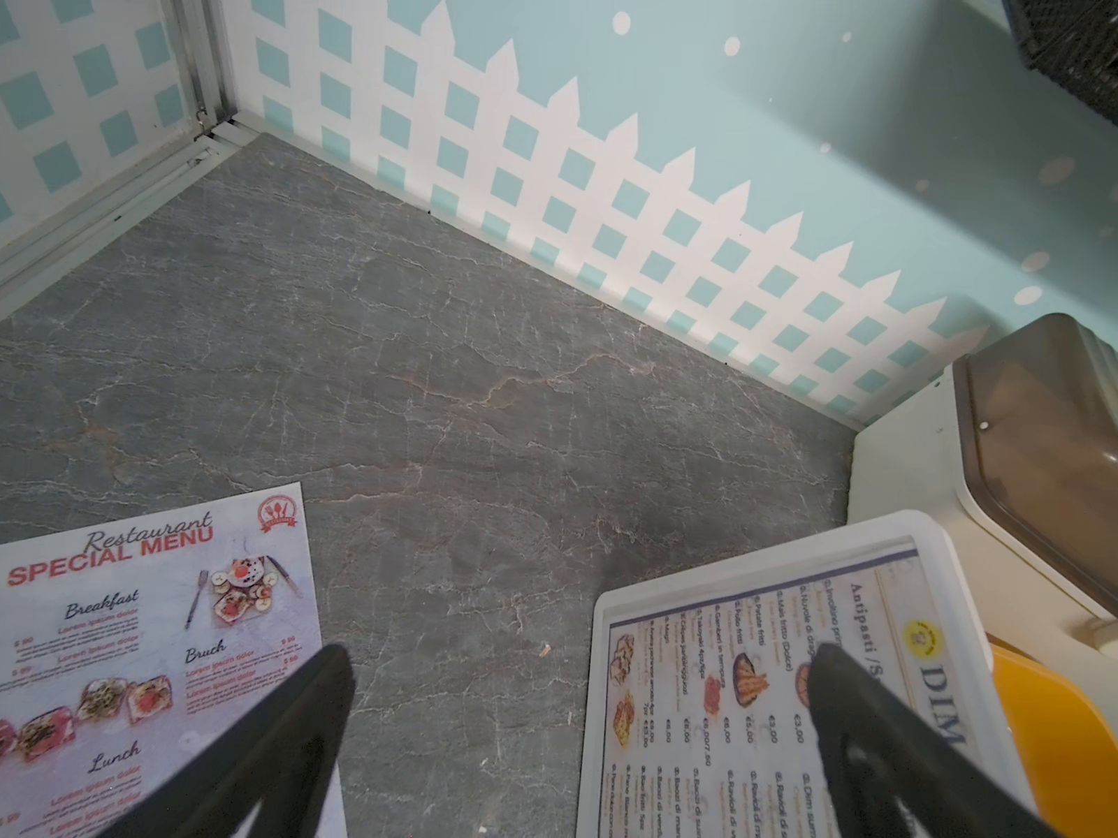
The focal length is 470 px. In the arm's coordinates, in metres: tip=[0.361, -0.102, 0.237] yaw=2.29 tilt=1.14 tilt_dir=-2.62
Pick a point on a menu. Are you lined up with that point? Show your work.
Menu: pixel (147, 621)
Where the gripper would land, going straight down: (415, 736)
Gap right in the picture ≈ -0.145 m
Gap up in the picture ≈ 0.046 m
Picture right, in the arm's axes = (cos(yaw), sin(yaw)) = (cos(2.29), sin(2.29)) = (-0.659, 0.752)
Picture up, in the arm's axes = (-sin(yaw), cos(yaw)) = (-0.752, -0.659)
Move = gap right * picture right + gap up * picture up = -0.145 * (-0.659, 0.752) + 0.046 * (-0.752, -0.659) = (0.061, -0.139) m
New position = tip + move = (0.361, -0.102) + (0.061, -0.139) = (0.422, -0.241) m
Length of the move = sqrt(0.061^2 + (-0.139)^2) = 0.152 m
Lined up (within 0.02 m)? 0.152 >= 0.02, so no
